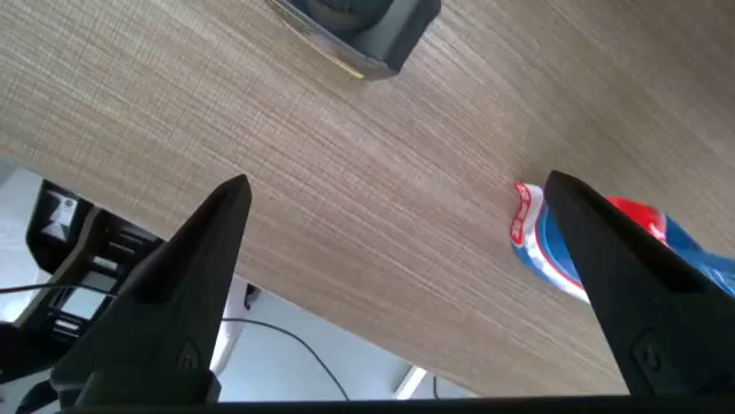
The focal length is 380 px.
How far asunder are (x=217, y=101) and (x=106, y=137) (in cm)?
6.9

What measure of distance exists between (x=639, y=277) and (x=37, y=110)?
28.9 centimetres

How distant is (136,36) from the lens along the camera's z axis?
0.685 feet

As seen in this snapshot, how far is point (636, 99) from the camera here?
26.4cm

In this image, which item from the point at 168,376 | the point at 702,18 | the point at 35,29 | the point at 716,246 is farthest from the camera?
the point at 716,246

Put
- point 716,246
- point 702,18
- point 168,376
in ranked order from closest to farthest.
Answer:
point 168,376 < point 702,18 < point 716,246

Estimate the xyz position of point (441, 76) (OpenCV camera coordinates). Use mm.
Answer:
(47, -81, 240)

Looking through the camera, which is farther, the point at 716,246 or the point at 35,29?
the point at 716,246

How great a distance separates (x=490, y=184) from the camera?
26.8 cm

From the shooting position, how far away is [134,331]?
0.067 meters

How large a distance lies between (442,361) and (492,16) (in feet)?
0.851

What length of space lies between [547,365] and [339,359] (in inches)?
36.09

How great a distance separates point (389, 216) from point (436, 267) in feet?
0.184

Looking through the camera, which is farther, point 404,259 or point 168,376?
point 404,259

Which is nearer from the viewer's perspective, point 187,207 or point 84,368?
point 84,368

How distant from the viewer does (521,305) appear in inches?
12.03

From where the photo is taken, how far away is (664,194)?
0.960ft

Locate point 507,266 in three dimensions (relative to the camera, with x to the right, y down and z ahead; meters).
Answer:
(0.108, 0.049, 0.291)

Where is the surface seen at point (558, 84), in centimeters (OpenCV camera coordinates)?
(12.9, -8.0, 25.2)

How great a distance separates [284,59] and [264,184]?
0.078 metres

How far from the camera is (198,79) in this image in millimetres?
220

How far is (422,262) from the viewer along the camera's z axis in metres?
0.278

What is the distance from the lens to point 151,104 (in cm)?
22.0
